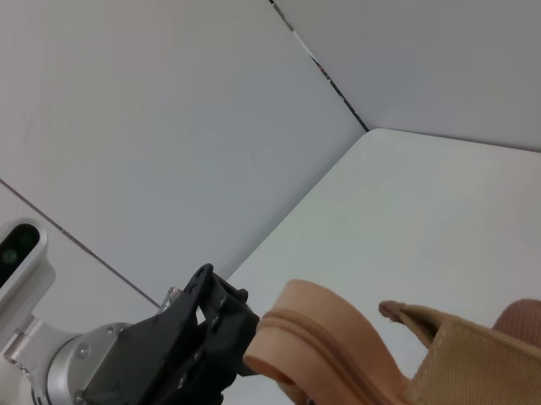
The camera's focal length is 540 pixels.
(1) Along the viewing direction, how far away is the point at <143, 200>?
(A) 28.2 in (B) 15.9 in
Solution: A
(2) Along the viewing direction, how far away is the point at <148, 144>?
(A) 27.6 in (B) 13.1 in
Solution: A
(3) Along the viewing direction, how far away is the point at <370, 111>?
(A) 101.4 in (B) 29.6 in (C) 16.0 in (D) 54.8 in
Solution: B
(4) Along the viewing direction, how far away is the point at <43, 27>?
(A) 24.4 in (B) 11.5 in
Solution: A
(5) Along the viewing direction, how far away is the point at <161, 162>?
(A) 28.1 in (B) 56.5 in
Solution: A
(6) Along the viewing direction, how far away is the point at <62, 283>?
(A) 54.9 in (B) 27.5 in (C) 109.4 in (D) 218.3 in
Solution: B
